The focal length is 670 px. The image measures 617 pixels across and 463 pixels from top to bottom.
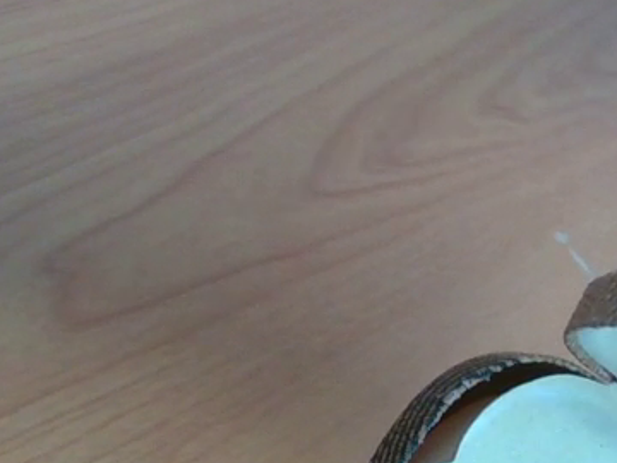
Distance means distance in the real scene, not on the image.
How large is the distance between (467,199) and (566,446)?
0.16m

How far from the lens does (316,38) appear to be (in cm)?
25.5

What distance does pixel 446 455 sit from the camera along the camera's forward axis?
10.5 centimetres

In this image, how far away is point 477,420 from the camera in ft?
0.35

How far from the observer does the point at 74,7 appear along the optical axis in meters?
0.22

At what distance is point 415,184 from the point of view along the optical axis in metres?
0.26

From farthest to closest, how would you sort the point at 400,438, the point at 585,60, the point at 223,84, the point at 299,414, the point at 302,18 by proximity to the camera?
the point at 585,60 → the point at 302,18 → the point at 223,84 → the point at 299,414 → the point at 400,438

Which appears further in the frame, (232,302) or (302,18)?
(302,18)

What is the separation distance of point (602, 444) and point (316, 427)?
108 millimetres

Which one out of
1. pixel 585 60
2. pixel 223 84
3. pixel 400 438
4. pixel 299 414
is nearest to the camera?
pixel 400 438

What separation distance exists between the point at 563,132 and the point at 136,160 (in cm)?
19.2

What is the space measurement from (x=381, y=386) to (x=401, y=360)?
1.3cm

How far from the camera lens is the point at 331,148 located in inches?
9.55

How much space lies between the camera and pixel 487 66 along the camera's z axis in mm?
293

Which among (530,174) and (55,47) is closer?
(55,47)

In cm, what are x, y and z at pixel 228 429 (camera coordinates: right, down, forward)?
(-2.3, 5.8, 19.3)

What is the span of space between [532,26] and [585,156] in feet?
0.21

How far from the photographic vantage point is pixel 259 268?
0.21 m

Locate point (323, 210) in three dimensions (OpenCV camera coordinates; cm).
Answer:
(0.5, -0.7, 23.3)

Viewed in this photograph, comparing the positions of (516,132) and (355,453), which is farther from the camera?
(516,132)

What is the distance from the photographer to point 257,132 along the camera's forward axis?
23.1cm

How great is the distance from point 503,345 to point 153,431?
135 millimetres

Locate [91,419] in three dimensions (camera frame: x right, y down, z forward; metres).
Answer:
(-0.058, 0.051, 0.178)
